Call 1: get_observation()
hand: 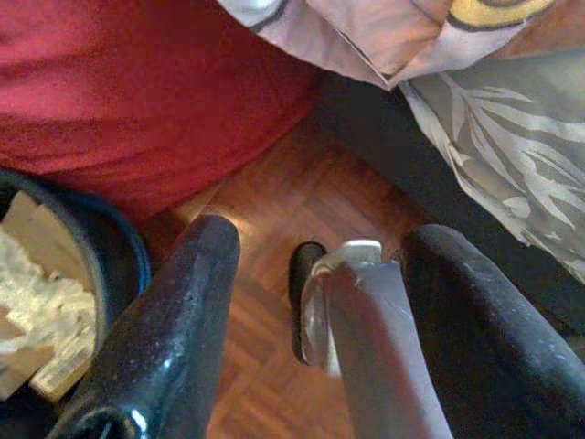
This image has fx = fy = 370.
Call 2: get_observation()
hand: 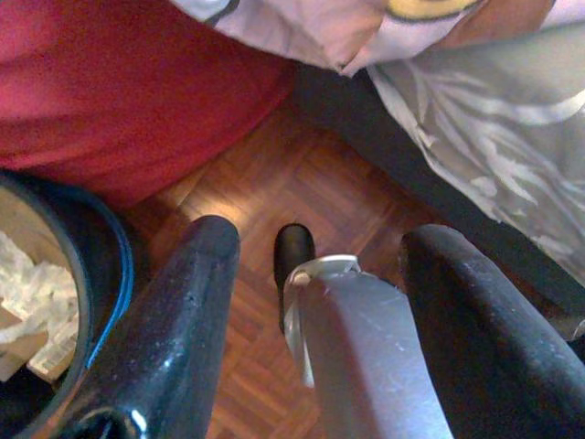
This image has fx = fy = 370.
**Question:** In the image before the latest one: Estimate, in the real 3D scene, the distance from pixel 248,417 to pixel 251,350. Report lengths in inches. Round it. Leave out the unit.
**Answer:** 4

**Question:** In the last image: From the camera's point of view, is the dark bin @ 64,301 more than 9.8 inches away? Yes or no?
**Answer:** yes

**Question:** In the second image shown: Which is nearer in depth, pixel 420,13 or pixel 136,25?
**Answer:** pixel 420,13

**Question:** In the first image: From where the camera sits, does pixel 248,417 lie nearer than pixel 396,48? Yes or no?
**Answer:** no

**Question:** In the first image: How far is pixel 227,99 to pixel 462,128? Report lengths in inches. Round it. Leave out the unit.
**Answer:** 9

